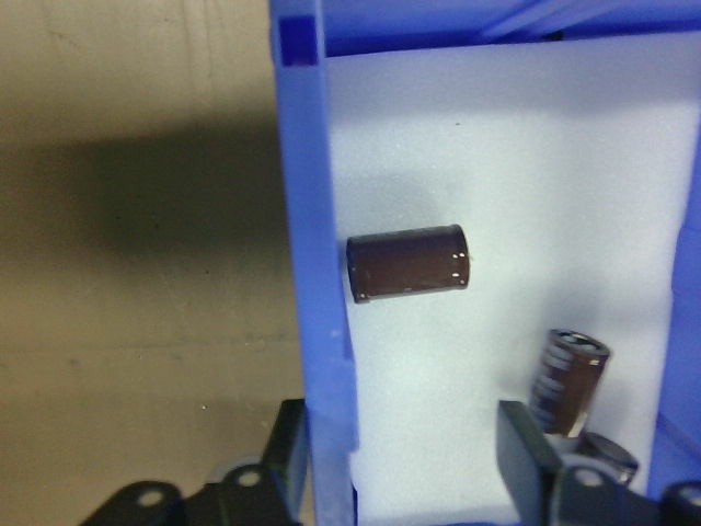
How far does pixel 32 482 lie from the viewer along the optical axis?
0.31m

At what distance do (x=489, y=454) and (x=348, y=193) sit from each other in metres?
0.17

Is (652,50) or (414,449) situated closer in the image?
(652,50)

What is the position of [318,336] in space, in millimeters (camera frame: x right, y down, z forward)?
(-10, 20, 136)

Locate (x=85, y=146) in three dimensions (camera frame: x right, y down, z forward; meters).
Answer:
(-0.136, -0.059, 0.255)

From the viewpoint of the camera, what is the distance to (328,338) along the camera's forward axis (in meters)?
0.14

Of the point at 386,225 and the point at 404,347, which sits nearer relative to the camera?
the point at 386,225

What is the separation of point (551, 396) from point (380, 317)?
0.325 feet

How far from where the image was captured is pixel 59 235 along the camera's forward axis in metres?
0.27

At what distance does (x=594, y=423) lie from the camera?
287 mm

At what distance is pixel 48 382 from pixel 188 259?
0.369ft

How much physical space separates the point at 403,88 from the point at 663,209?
14.5cm

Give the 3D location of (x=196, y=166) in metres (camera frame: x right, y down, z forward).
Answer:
(-0.081, -0.050, 0.260)

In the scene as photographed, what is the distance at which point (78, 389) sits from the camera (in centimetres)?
29.1

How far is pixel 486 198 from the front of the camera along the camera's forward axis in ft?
0.82

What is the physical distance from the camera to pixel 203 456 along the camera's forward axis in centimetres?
30.6

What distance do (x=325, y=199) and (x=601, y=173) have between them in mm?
180

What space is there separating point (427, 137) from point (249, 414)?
0.19m

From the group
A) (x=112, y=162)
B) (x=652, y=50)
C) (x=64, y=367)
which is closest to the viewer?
(x=652, y=50)

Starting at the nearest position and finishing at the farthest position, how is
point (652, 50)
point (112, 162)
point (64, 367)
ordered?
point (652, 50), point (112, 162), point (64, 367)

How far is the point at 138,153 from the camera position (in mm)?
257

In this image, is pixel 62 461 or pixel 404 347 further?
pixel 62 461

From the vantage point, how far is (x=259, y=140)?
25.8 centimetres
